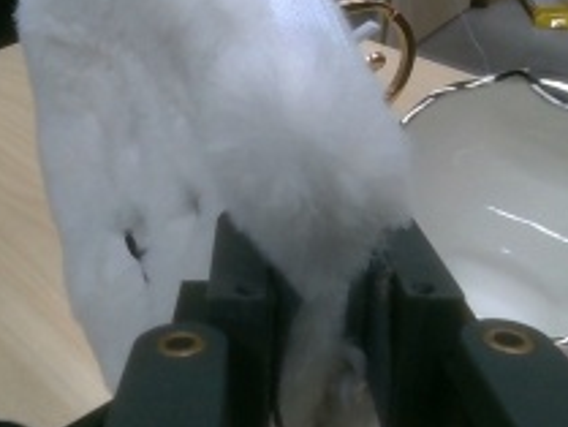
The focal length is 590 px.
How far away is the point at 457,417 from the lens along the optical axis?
0.243ft

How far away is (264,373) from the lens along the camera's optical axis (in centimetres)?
7.8

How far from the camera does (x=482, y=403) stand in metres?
0.064

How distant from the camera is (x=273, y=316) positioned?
80 mm

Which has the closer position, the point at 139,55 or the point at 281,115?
the point at 281,115

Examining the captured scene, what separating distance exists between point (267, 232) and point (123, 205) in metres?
0.041

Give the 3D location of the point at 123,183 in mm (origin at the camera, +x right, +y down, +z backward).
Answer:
(-32, -6, -114)

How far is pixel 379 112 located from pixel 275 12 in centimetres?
2.2

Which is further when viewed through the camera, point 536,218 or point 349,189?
point 536,218

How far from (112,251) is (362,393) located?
0.188ft

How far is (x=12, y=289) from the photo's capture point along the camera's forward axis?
12.36 inches

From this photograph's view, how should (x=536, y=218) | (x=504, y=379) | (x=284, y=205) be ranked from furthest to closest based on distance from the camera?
(x=536, y=218), (x=284, y=205), (x=504, y=379)

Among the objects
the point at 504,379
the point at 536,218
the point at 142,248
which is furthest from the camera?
the point at 536,218

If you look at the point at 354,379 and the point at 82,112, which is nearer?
the point at 354,379

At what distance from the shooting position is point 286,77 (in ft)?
0.276

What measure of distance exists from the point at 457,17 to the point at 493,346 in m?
2.365

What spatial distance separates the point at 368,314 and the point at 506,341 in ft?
0.071

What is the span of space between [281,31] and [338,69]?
0.010m

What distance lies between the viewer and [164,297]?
0.108m

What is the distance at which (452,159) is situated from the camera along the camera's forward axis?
0.277 metres

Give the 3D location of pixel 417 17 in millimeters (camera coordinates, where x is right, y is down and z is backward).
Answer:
(433, -641, -1949)

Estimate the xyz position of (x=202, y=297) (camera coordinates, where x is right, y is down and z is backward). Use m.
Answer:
(-0.011, 0.011, -0.080)

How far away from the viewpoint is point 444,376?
77 mm
